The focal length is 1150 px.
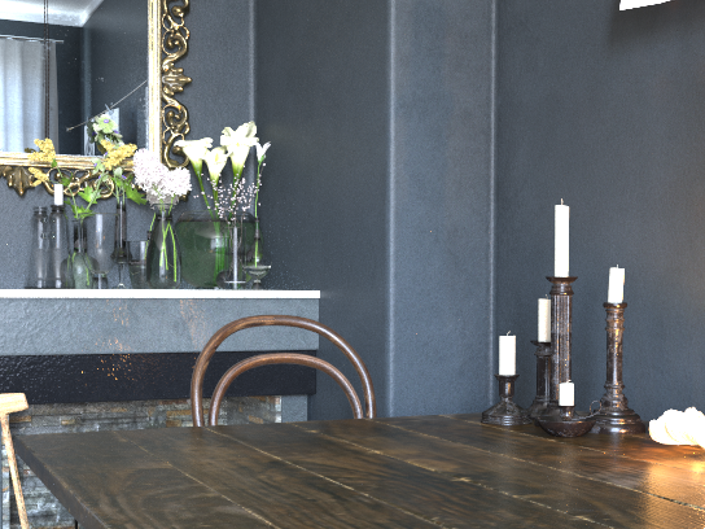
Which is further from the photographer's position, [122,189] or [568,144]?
[122,189]

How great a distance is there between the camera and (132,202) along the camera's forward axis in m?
3.75

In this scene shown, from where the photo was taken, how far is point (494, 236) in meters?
2.99

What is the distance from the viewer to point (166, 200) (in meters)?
3.65

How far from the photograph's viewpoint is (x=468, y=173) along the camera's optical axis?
2968 mm

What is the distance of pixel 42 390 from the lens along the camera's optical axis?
306 cm

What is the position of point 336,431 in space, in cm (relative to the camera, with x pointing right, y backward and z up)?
(-3, -202, -29)

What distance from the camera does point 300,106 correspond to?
350 centimetres

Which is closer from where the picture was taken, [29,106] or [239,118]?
[29,106]

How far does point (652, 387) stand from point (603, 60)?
74 cm

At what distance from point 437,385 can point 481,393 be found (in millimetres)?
132

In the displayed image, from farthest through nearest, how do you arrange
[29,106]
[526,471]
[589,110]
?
[29,106] → [589,110] → [526,471]

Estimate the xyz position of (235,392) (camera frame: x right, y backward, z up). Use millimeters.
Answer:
(-330, -3252, -361)

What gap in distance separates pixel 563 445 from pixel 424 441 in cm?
23

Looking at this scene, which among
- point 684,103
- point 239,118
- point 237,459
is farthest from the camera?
point 239,118

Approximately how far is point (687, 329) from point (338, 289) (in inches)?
46.2

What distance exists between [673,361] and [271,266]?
1717 mm

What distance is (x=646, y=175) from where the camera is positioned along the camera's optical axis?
239 centimetres

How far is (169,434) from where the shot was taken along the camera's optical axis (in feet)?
6.48

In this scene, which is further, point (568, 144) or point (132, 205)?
point (132, 205)

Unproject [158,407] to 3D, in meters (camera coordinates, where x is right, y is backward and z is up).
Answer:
(-0.62, -3.72, -0.46)

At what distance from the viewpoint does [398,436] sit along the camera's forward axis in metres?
1.95

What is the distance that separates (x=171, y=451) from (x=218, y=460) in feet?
0.41
